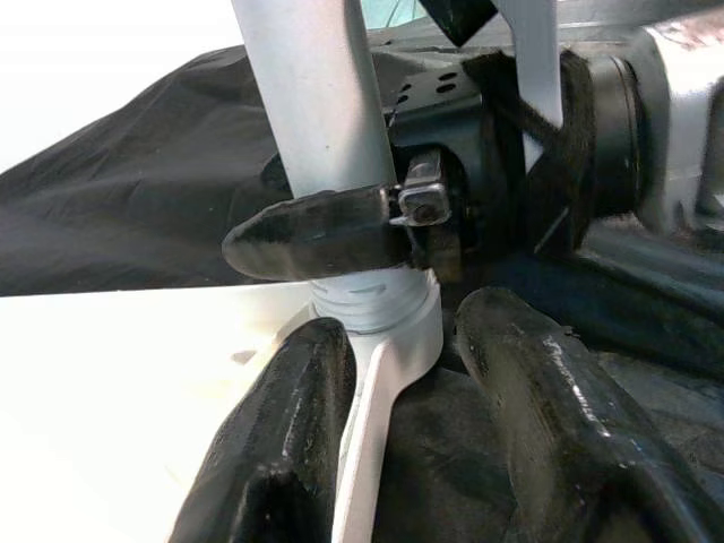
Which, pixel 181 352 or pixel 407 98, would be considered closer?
pixel 407 98

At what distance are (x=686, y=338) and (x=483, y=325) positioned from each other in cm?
13.2

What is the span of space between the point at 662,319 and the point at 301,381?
0.168 m

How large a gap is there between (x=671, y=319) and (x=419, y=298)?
0.101m

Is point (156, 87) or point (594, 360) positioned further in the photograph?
point (156, 87)

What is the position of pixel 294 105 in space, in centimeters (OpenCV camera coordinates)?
(-2.1, -4.9, 13.7)

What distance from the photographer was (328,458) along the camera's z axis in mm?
71

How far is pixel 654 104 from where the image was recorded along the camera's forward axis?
0.117 metres

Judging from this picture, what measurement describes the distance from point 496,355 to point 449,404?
0.344 ft

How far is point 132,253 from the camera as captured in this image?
0.303 meters

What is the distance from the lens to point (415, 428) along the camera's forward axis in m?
0.172

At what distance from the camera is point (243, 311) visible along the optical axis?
0.200 meters

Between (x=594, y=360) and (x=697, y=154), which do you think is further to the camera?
(x=697, y=154)

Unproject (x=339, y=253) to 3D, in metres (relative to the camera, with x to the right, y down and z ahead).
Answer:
(-0.007, -0.004, 0.130)

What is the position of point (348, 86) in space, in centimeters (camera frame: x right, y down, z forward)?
(-0.5, -5.3, 13.4)

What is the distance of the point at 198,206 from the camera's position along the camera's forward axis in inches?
12.69

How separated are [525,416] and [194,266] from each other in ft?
0.810

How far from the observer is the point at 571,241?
0.406 ft

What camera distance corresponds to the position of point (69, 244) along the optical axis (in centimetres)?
33.0

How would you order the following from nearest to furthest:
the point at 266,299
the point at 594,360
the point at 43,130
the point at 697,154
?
the point at 594,360
the point at 697,154
the point at 266,299
the point at 43,130

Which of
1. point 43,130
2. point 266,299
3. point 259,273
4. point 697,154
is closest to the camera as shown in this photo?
point 697,154

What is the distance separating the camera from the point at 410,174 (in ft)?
0.399
